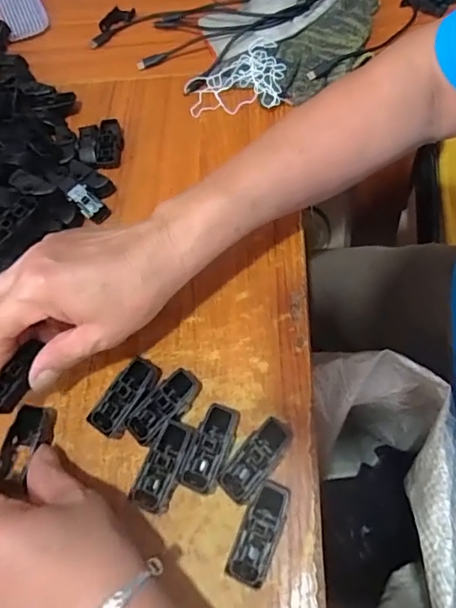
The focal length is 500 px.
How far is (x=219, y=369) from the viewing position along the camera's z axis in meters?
0.377

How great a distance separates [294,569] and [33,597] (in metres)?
0.137

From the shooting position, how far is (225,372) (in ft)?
1.233

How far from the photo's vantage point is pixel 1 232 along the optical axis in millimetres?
408

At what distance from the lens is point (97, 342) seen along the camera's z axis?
1.076 feet

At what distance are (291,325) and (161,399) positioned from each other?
102mm

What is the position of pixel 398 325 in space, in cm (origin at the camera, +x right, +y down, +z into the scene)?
(15.5, 1.8, 45.3)

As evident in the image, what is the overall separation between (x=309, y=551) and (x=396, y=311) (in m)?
0.220

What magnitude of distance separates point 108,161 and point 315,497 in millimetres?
317

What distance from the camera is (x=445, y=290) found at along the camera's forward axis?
1.500 ft

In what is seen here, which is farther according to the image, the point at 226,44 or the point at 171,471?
the point at 226,44

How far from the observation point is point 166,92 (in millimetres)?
497

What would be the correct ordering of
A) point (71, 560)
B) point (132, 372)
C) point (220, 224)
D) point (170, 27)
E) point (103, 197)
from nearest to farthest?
point (71, 560) → point (220, 224) → point (132, 372) → point (103, 197) → point (170, 27)

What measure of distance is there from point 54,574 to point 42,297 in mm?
133

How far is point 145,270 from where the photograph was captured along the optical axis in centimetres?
31.2

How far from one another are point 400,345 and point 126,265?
25.6 cm

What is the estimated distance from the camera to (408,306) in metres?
0.463

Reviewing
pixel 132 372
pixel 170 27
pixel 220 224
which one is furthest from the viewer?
pixel 170 27

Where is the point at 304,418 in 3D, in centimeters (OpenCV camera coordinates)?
(5.3, 7.3, 35.4)

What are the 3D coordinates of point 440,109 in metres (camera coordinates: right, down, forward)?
(0.151, -0.138, 0.324)

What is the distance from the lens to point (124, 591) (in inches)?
11.01

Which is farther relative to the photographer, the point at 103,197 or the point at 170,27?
the point at 170,27

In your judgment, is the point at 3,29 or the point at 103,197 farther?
the point at 3,29
